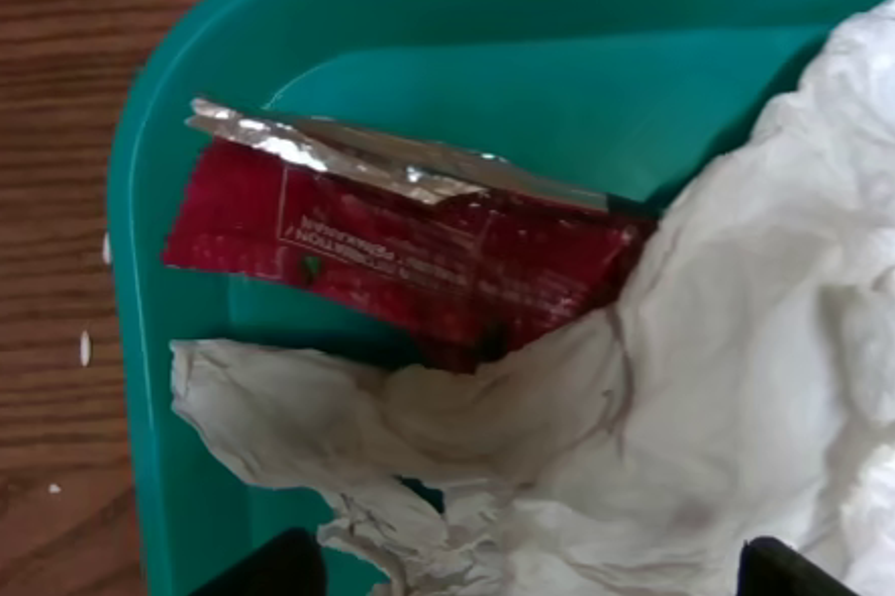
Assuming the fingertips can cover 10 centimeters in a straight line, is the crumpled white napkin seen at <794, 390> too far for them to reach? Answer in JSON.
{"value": false}
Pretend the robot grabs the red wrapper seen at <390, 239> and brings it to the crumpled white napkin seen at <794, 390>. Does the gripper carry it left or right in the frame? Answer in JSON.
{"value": "right"}
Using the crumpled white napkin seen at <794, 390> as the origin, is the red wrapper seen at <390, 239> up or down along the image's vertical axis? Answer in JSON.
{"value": "up"}
